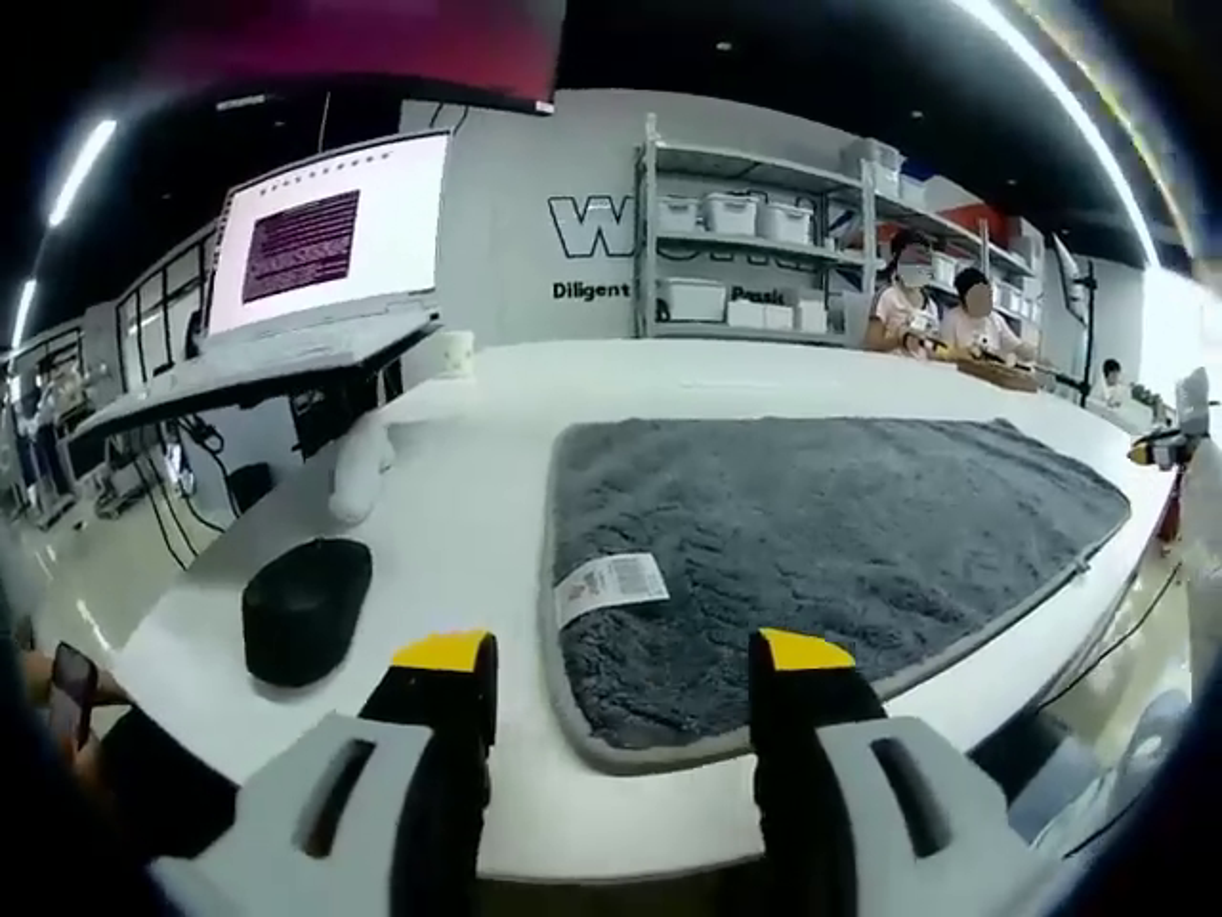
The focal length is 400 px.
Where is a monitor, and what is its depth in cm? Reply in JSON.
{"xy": [329, 234], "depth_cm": 32.2}
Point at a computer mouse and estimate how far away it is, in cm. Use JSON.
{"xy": [302, 602], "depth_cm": 12.5}
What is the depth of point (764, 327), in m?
2.45
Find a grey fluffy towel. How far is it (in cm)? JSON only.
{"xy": [898, 539], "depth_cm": 20.8}
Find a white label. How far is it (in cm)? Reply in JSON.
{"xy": [621, 577], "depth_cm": 18.1}
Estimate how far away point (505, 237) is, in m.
2.44
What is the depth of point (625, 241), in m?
2.56
